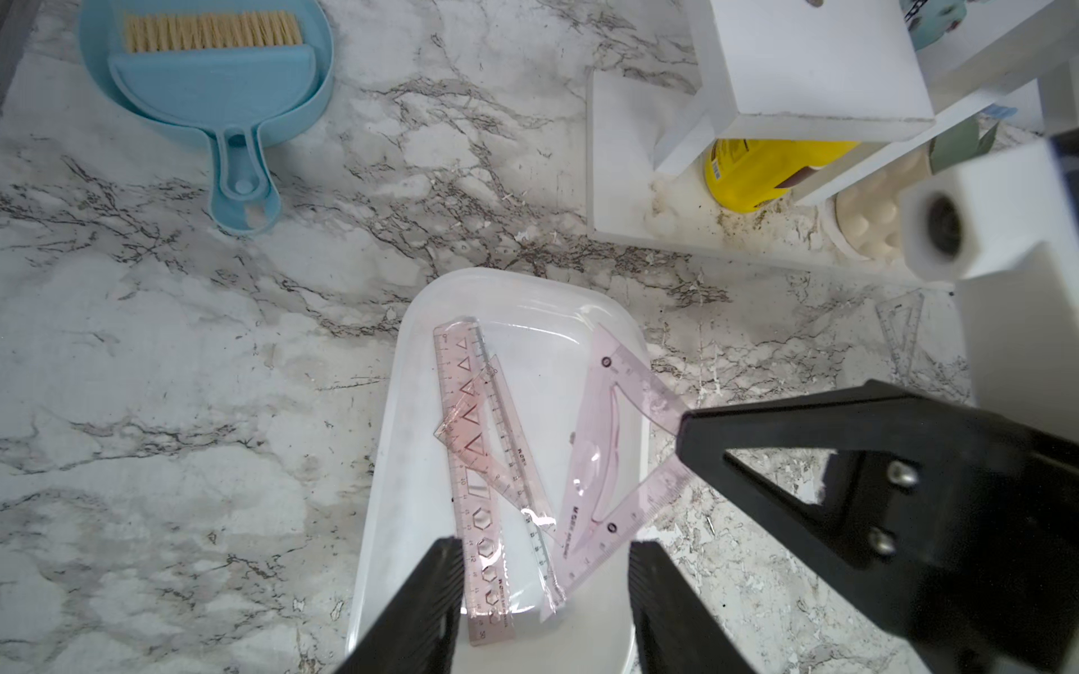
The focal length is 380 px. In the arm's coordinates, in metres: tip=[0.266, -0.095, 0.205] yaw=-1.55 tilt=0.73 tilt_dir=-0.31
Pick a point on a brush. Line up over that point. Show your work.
Brush: pixel (204, 75)
Spot straight below the gripper: (471, 474)
Offset right in the picture ≈ -0.192 m
Offset up in the picture ≈ 0.252 m
Picture right, in the arm's axes = (cos(yaw), sin(yaw)) = (cos(-1.55), sin(-1.55)) = (0.021, -1.000)
Picture up, in the arm's axes = (-sin(yaw), cos(yaw)) = (1.000, 0.021)
Move = offset right · picture right + offset up · picture up = -0.192 · (0.021, -1.000) + 0.252 · (1.000, 0.021) = (0.248, 0.197) m
Goal = tip + move = (0.266, -0.095) + (0.248, 0.197) = (0.514, 0.102) m
Length of the move = √(0.248² + 0.197²) = 0.317 m
Lined up to begin with (within 0.02 m)? 0.317 ≥ 0.02, so no
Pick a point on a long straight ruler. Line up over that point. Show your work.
Long straight ruler: pixel (476, 462)
Spot straight below the gripper: (471, 474)
Offset right in the picture ≈ 0.003 m
Offset up in the picture ≈ 0.008 m
Picture right, in the arm's axes = (cos(yaw), sin(yaw)) = (cos(-1.55), sin(-1.55)) = (0.021, -1.000)
Picture up, in the arm's axes = (-sin(yaw), cos(yaw)) = (1.000, 0.021)
Move = offset right · picture right + offset up · picture up = 0.003 · (0.021, -1.000) + 0.008 · (1.000, 0.021) = (0.008, -0.003) m
Goal = tip + move = (0.266, -0.095) + (0.008, -0.003) = (0.274, -0.098) m
Length of the move = √(0.008² + (-0.003)²) = 0.009 m
Lined up to begin with (within 0.02 m)? 0.009 < 0.02, so yes
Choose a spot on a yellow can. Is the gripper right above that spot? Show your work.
Yellow can: pixel (759, 174)
Spot straight below the gripper: (471, 474)
Offset right in the picture ≈ 0.220 m
Offset up in the picture ≈ 0.222 m
Picture right, in the arm's axes = (cos(yaw), sin(yaw)) = (cos(-1.55), sin(-1.55)) = (0.021, -1.000)
Picture up, in the arm's axes = (-sin(yaw), cos(yaw)) = (1.000, 0.021)
Move = offset right · picture right + offset up · picture up = 0.220 · (0.021, -1.000) + 0.222 · (1.000, 0.021) = (0.227, -0.215) m
Goal = tip + move = (0.266, -0.095) + (0.227, -0.215) = (0.493, -0.310) m
Length of the move = √(0.227² + (-0.215)²) = 0.313 m
Lined up (within 0.02 m)? 0.313 ≥ 0.02, so no
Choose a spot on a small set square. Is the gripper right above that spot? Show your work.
Small set square: pixel (497, 432)
Spot straight below the gripper: (471, 474)
Offset right in the picture ≈ 0.019 m
Offset up in the picture ≈ 0.028 m
Picture right, in the arm's axes = (cos(yaw), sin(yaw)) = (cos(-1.55), sin(-1.55)) = (0.021, -1.000)
Picture up, in the arm's axes = (-sin(yaw), cos(yaw)) = (1.000, 0.021)
Move = offset right · picture right + offset up · picture up = 0.019 · (0.021, -1.000) + 0.028 · (1.000, 0.021) = (0.028, -0.018) m
Goal = tip + move = (0.266, -0.095) + (0.028, -0.018) = (0.294, -0.113) m
Length of the move = √(0.028² + (-0.018)²) = 0.033 m
Lined up (within 0.02 m)? 0.033 ≥ 0.02, so no
